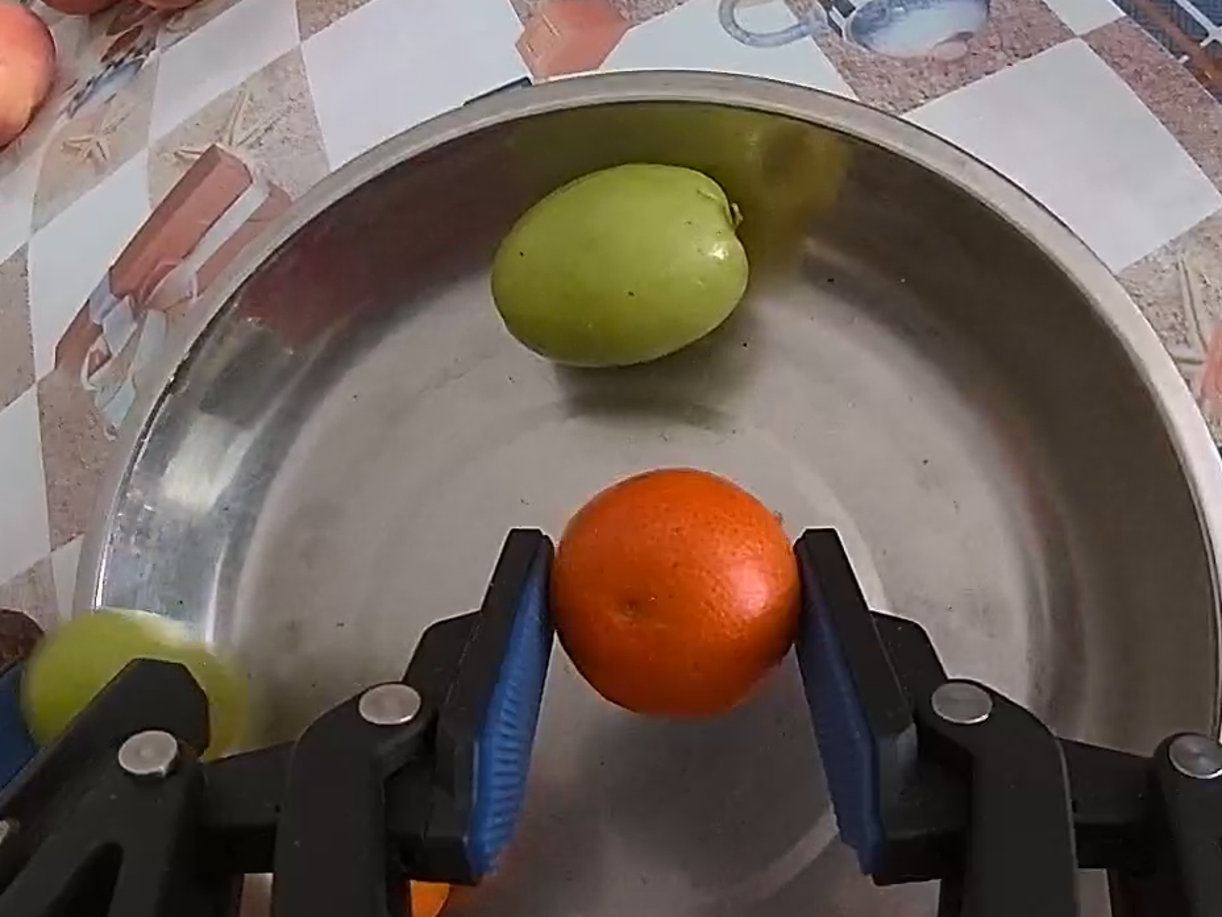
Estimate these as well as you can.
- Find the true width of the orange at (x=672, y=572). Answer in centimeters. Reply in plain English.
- Width-wise, the orange at (x=672, y=572) comes in at 3.4cm.
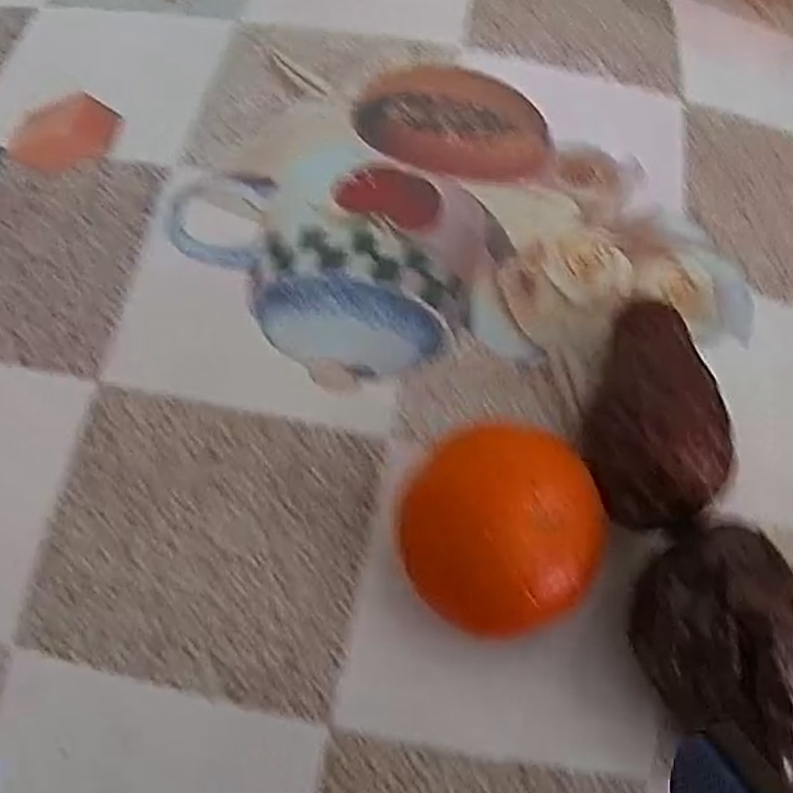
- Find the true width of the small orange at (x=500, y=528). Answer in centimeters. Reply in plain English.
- Width-wise, the small orange at (x=500, y=528) comes in at 3.7cm.
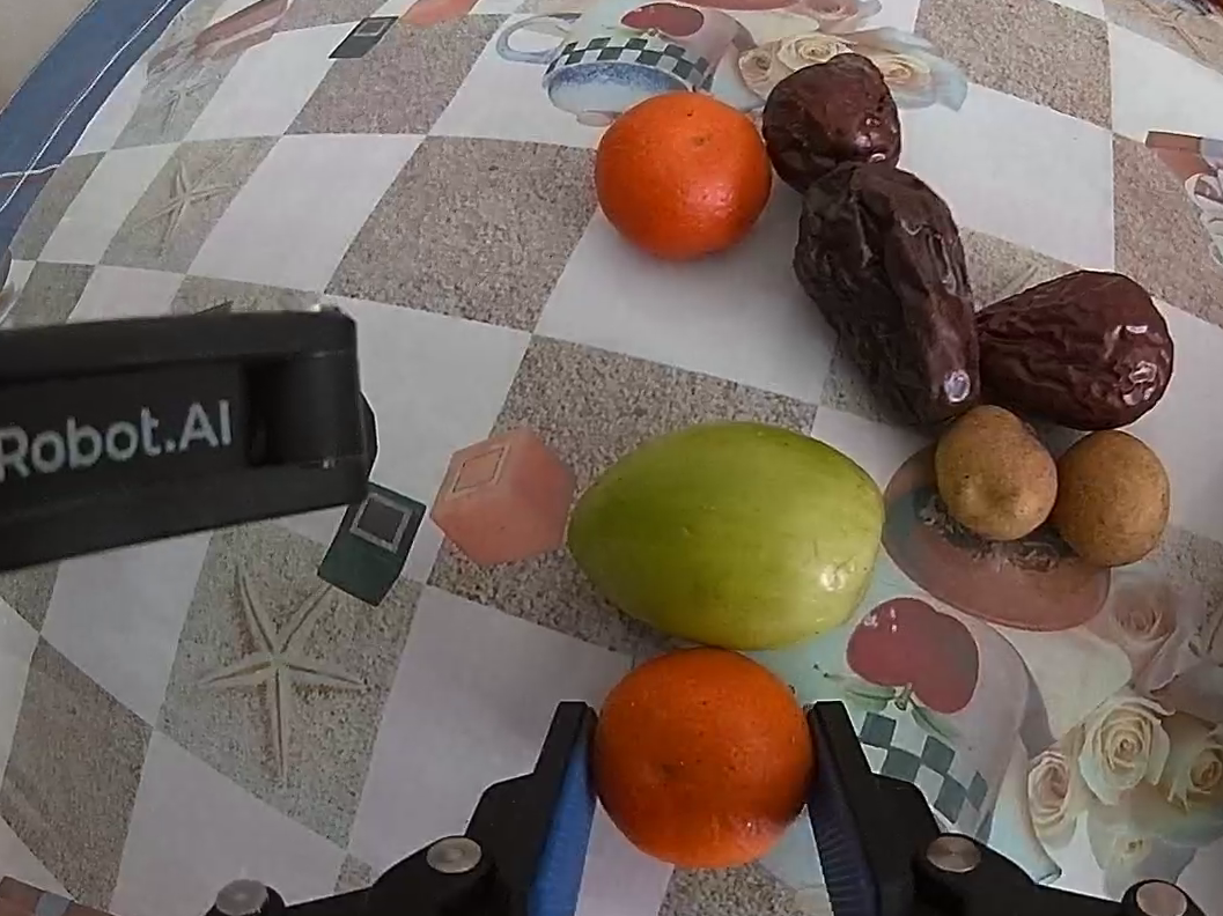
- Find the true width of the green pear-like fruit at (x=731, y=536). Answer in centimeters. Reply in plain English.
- Width-wise, the green pear-like fruit at (x=731, y=536) comes in at 4.9cm.
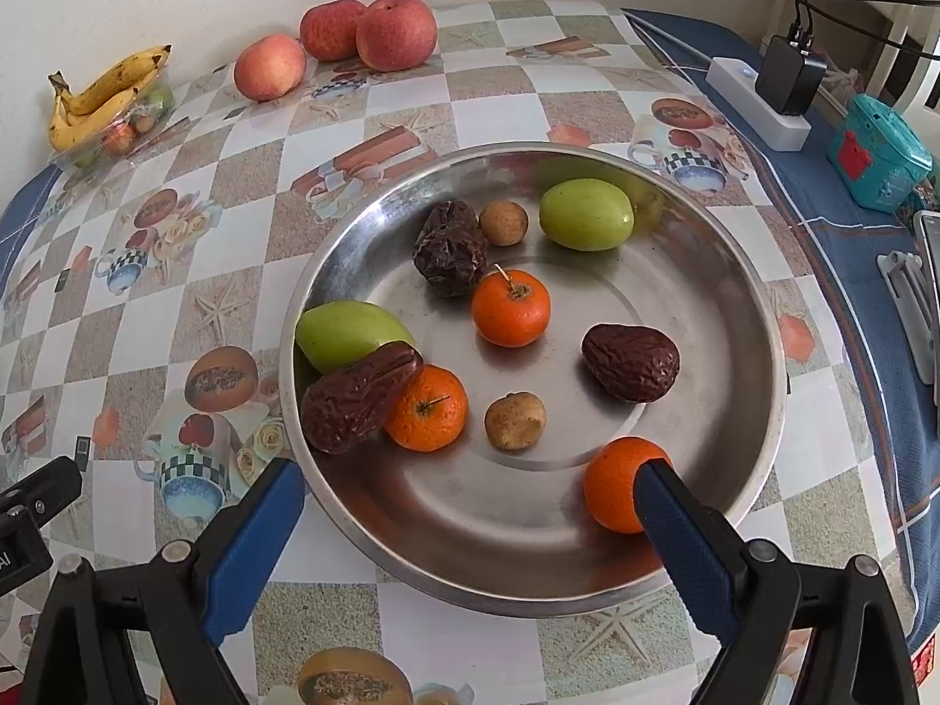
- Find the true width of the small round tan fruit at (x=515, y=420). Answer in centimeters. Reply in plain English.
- Width-wise, the small round tan fruit at (x=515, y=420) comes in at 2.6cm.
